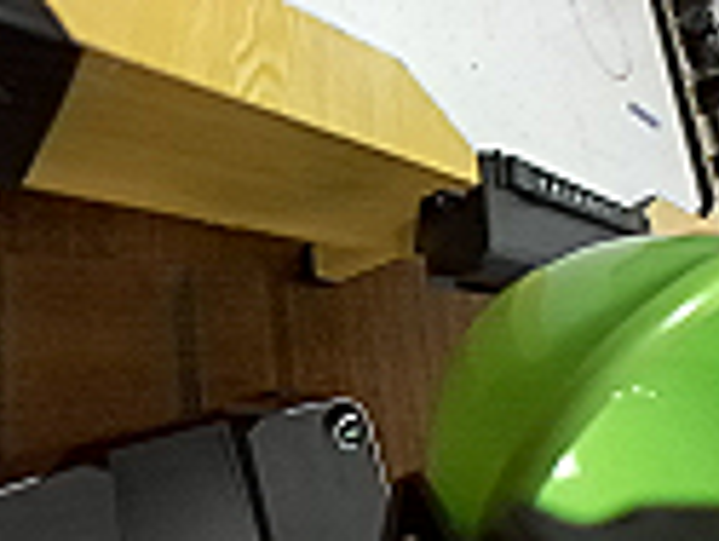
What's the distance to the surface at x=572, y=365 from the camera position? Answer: 3.8 inches.
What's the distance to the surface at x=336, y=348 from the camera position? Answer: 48.7 inches.
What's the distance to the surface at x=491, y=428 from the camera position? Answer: 4.2 inches.
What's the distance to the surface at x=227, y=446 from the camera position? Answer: 30.3 inches.
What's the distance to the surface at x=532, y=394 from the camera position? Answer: 4.0 inches.
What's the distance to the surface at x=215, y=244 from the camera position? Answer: 43.2 inches.
